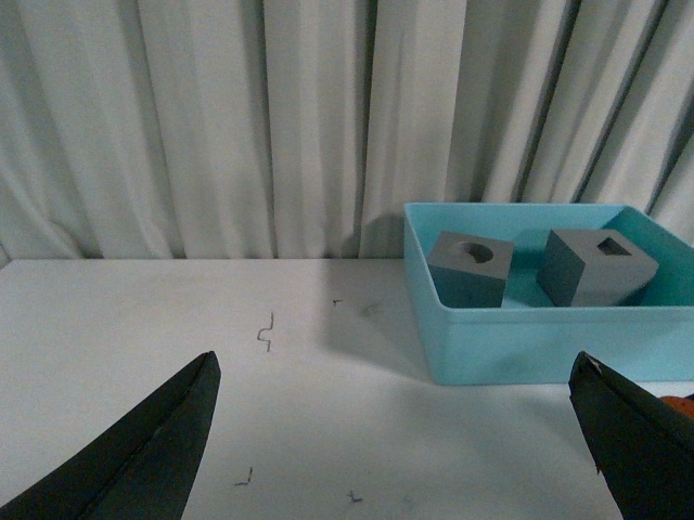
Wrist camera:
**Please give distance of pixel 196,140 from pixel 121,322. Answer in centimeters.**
Straight line: 23.4 centimeters.

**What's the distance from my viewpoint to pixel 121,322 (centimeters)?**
50.9 centimeters, roughly.

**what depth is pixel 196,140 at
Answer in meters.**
Roughly 0.518 meters from the viewpoint.

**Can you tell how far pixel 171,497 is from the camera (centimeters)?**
8.0 centimeters, roughly.

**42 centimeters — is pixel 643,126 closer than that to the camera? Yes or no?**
no

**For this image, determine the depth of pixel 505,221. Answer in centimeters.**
Maybe 58.4 centimeters.

